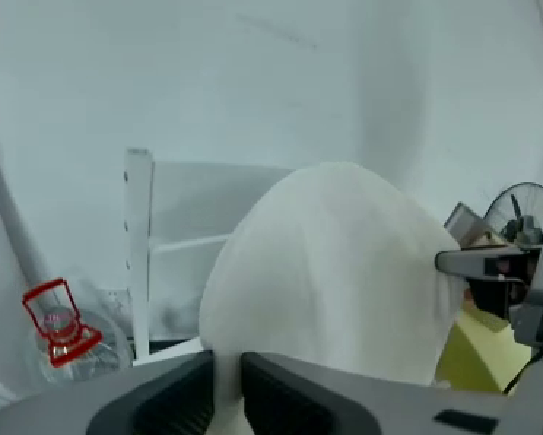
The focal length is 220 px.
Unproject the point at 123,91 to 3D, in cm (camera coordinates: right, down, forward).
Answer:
(-23.7, -22.2, 29.4)

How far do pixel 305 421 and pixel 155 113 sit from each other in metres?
0.441

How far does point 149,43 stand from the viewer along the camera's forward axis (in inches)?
10.92

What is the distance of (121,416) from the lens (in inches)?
1.46

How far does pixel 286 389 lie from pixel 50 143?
1.551 ft

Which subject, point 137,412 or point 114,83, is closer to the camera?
point 137,412

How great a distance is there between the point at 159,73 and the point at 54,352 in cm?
58.3

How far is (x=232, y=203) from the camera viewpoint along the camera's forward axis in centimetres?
41.4

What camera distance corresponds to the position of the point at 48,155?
10.42 inches

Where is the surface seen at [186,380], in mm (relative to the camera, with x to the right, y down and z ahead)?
(-32, 65, 69)

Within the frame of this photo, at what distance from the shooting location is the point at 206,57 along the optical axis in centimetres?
33.8

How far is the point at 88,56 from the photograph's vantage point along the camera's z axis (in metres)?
0.237

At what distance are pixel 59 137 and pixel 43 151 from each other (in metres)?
0.040

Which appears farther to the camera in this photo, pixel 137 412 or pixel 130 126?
pixel 130 126

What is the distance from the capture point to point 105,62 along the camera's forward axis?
25.6cm

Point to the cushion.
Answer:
[336,275]

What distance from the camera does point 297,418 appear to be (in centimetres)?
6.1
